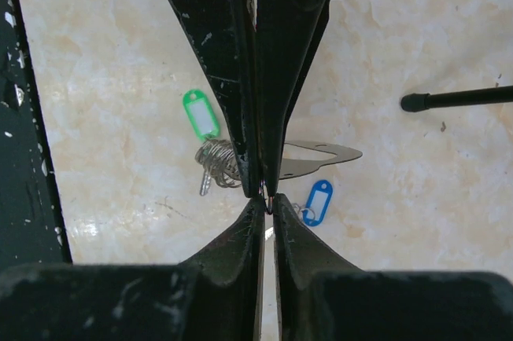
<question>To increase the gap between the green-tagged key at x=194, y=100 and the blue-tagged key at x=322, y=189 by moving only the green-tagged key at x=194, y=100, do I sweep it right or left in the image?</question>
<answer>Left</answer>
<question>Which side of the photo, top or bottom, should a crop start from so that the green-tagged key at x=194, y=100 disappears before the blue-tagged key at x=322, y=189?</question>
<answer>Top</answer>
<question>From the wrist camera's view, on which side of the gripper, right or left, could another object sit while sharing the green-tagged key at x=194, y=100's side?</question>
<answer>Left</answer>
